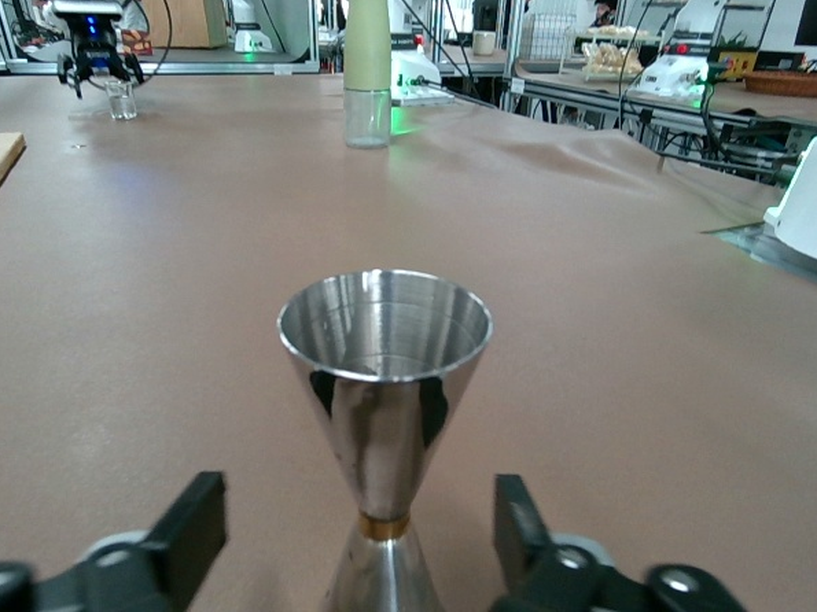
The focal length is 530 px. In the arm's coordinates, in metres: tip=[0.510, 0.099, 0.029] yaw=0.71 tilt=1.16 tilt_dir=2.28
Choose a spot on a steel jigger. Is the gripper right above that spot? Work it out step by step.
Steel jigger: pixel (385, 364)
Going straight down, the gripper lands at: (361, 500)
Offset right in the image ~ 0.007 m
Offset up in the image ~ 0.027 m
Image right, in the arm's axes = (cos(yaw), sin(yaw)) = (cos(0.71), sin(0.71)) = (0.758, 0.652)
Image up, in the arm's axes = (-sin(yaw), cos(yaw)) = (-0.652, 0.758)
Move = offset right * image right + offset up * image up = 0.007 * (0.758, 0.652) + 0.027 * (-0.652, 0.758) = (-0.012, 0.025) m
New position = tip + move = (0.510, 0.099) + (-0.012, 0.025) = (0.498, 0.124) m
Length of the move = sqrt((-0.012)**2 + 0.025**2) = 0.028 m
Lined up (within 0.02 m)? 0.028 >= 0.02, so no
